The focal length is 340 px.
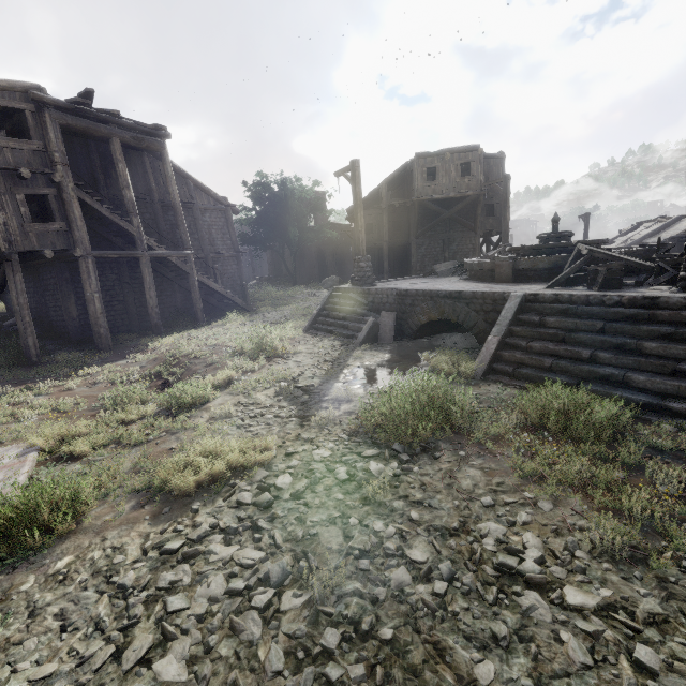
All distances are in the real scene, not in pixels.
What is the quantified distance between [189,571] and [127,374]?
1032cm

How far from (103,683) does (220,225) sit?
73.9 ft

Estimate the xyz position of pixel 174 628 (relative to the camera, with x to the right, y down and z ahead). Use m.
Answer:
(-1.31, 2.22, 2.66)

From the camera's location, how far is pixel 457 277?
15.1 meters

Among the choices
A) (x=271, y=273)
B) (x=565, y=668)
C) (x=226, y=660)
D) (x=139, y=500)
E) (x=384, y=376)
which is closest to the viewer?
(x=565, y=668)

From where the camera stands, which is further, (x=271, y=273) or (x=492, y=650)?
(x=271, y=273)

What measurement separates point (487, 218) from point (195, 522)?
2888 cm

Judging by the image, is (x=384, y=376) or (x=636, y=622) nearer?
(x=636, y=622)

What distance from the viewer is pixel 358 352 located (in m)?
10.2

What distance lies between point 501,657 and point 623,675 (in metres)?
0.70

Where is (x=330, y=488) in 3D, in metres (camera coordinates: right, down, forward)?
(-0.15, 1.77, 4.17)

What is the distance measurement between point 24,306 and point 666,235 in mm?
34716

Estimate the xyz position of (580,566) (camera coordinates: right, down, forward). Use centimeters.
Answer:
(196, 184, 283)

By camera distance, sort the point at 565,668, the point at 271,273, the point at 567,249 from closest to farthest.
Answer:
the point at 565,668 → the point at 567,249 → the point at 271,273

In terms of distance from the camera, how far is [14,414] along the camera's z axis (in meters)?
8.52

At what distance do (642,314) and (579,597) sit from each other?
530cm

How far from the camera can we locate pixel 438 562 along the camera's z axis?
10.00ft

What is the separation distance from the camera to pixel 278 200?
33.0 metres

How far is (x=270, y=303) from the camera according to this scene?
23.2m

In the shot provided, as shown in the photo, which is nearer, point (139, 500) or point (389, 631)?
point (389, 631)

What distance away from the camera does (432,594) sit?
275 cm

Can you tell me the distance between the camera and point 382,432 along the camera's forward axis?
506 cm

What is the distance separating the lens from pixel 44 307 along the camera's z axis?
1631 cm
